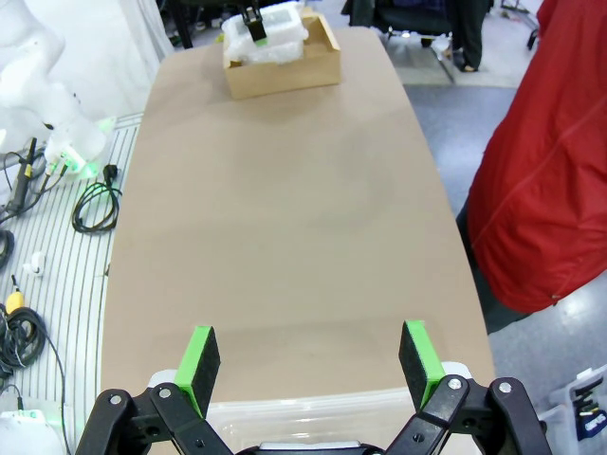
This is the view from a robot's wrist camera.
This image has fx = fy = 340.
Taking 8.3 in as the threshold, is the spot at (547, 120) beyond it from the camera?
yep

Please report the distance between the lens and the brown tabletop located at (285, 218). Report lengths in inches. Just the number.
22.1

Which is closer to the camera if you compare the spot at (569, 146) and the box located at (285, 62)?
spot at (569, 146)

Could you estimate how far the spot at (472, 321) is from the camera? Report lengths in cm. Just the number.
45.8

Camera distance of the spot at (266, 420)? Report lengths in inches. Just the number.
15.5

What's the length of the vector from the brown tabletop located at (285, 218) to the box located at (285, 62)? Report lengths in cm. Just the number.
34.1

